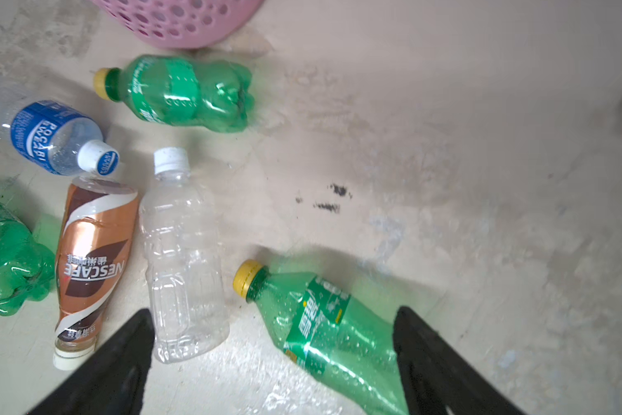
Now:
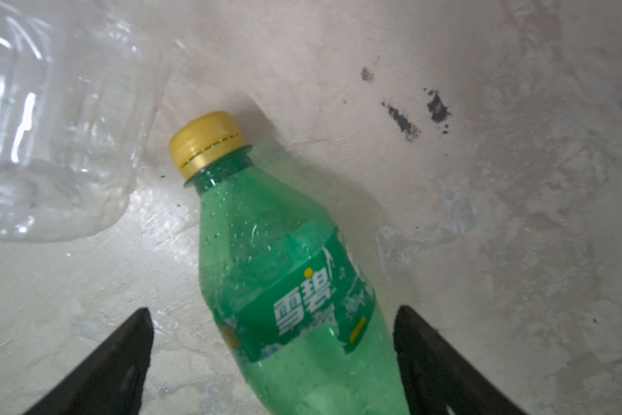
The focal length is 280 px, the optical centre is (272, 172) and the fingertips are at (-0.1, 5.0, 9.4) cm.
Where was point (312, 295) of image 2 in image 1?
[310, 312]
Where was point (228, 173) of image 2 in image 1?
[261, 284]
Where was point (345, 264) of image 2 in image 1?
[322, 290]
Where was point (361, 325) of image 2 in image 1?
[340, 313]
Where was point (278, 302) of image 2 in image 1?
[299, 324]
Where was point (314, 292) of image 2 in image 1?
[310, 310]
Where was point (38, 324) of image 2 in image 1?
out of view
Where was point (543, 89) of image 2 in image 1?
[380, 147]
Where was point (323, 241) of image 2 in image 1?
[307, 286]
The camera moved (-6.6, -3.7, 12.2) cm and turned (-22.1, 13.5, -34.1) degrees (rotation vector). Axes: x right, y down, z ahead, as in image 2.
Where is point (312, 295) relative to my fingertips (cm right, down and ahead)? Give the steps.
Same point in image 1: (310, 312)
Lens distortion: small
With the camera's turn undone = (310, 312) rotated by (22.1, -13.5, 34.1) degrees = (198, 180)
Disparity in y = 180 - 295 = -115 px
Pixels from centre = 180 - 172 = 8 px
Depth = (focal length * move down - pixels from centre * move ahead) / disparity = (280 * (-3.7) - 8 * 12.2) / (-115) = (-1036 - 97.6) / (-115) = -1133.6 / (-115) = 9.9 cm
Right of the camera: about 1.4 cm
Down from the camera: about 4.1 cm
Offset = (right, down, depth) - fingertips = (1.4, 4.1, 9.9) - (-0.1, 5.0, 9.4) = (1.5, -0.9, 0.5) cm
Between the fingers? maybe
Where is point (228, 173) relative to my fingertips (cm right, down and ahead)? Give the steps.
Same point in image 1: (261, 284)
Lens distortion: small, but non-square pixels can throw off triangulation
Depth: about 10.7 cm
Right of the camera = (x - centre x) * depth / focal length = (228 - 272) * 10.7 / 280 = -1.7 cm
Down from the camera = (y - centre y) * depth / focal length = (173 - 172) * 10.7 / 280 = 0.0 cm
Offset = (right, down, depth) - fingertips = (-1.7, 0.0, 10.7) - (-0.1, 5.0, 9.4) = (-1.6, -5.0, 1.3) cm
Between the fingers? no
